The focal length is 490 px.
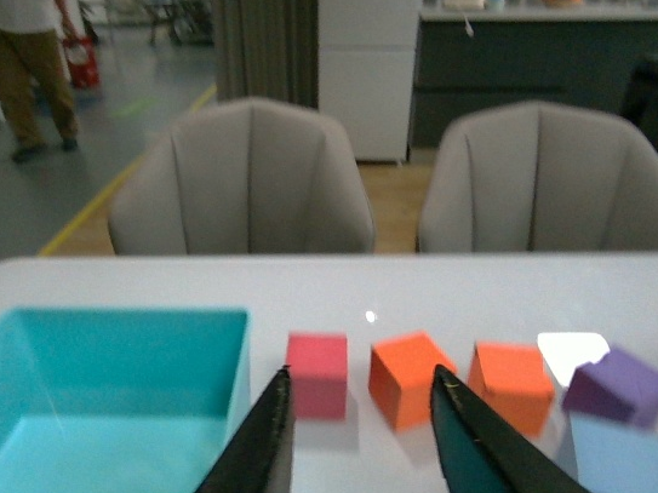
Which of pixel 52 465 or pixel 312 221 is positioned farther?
pixel 312 221

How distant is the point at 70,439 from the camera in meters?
0.435

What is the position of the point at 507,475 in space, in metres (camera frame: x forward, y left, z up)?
(0.069, -0.025, -0.033)

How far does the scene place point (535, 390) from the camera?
41.8 cm

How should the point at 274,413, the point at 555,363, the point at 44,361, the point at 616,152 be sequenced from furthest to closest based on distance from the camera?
the point at 616,152 → the point at 555,363 → the point at 44,361 → the point at 274,413

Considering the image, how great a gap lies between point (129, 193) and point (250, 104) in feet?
0.930

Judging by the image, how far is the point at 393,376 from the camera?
0.429 metres

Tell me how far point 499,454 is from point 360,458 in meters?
0.388

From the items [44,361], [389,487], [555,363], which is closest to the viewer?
[389,487]

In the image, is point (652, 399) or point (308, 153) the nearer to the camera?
point (652, 399)

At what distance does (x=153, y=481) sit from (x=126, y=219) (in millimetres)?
562

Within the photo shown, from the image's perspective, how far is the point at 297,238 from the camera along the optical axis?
0.936 metres

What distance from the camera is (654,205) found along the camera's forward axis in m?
0.844

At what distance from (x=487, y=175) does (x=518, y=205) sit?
0.085 m

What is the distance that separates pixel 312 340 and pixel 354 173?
0.467 metres

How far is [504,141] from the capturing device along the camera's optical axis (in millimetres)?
908

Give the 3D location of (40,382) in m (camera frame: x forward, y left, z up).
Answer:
(0.472, 0.295, -0.139)

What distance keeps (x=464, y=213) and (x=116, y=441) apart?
68.4 centimetres

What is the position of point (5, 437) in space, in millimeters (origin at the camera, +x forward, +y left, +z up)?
(425, 301, -178)

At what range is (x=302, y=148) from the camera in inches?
35.50

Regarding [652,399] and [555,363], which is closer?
[652,399]

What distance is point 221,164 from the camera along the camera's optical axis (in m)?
0.922

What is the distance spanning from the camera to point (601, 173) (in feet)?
2.925
